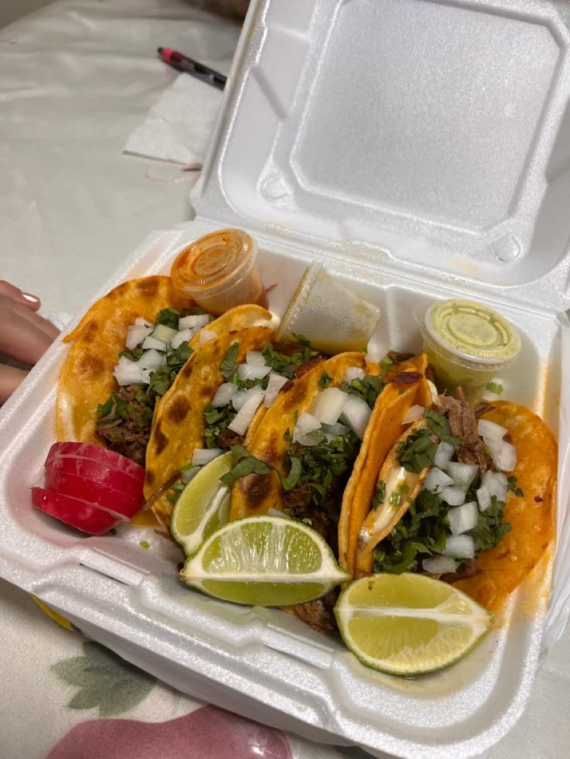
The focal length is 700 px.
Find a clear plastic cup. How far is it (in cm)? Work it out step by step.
Position in the image: (328, 314)
Opposite edges: (293, 299), (372, 333)
Span in the image = sqrt((372 - 293)**2 + (333 - 299)**2) = 86 px
Real span ~ 4.1 cm
Distance = focal length * real span / span in the image = 700 * 4.1 / 86 = 33.4 cm
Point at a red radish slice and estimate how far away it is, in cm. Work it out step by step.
Position in the image: (94, 492)
Opposite edges: (46, 476), (140, 507)
Span in the image = sqrt((140 - 46)**2 + (507 - 476)**2) = 99 px
Real span ~ 3.9 cm
Distance = focal length * real span / span in the image = 700 * 3.9 / 99 = 27.6 cm
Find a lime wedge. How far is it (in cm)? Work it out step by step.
Position in the image: (264, 562)
Opposite edges: (187, 562), (349, 576)
Span in the image = sqrt((349 - 187)**2 + (576 - 562)**2) = 163 px
Real span ~ 5.9 cm
Distance = focal length * real span / span in the image = 700 * 5.9 / 163 = 25.3 cm
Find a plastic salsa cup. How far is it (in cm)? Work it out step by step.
Position in the image: (468, 344)
Opposite edges: (424, 316), (505, 368)
Span in the image = sqrt((505 - 424)**2 + (368 - 316)**2) = 96 px
Real span ~ 4.3 cm
Distance = focal length * real span / span in the image = 700 * 4.3 / 96 = 31.4 cm
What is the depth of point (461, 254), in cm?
35.3
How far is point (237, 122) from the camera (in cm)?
37.5
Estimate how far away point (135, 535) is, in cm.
30.9
